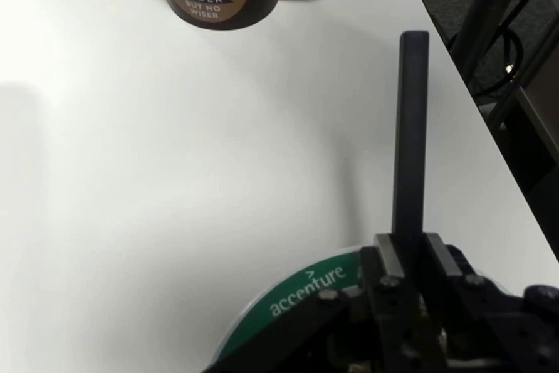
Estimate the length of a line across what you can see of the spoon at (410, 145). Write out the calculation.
Actual size: about 8.2 cm
Edges: (406, 239), (415, 30)
Size in the image = sqrt((415 - 406)^2 + (239 - 30)^2) = 209 px
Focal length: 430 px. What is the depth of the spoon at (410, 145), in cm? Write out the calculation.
Depth = focal length * actual size / size in the image = 430 * 8.2 / 209 = 16.9 cm
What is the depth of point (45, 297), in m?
0.231
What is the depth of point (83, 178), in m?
0.261
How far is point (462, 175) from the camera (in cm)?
27.8
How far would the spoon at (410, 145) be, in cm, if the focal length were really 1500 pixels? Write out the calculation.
Depth = focal length * actual size / size in the image = 1500 * 8.2 / 209 = 58.9 cm
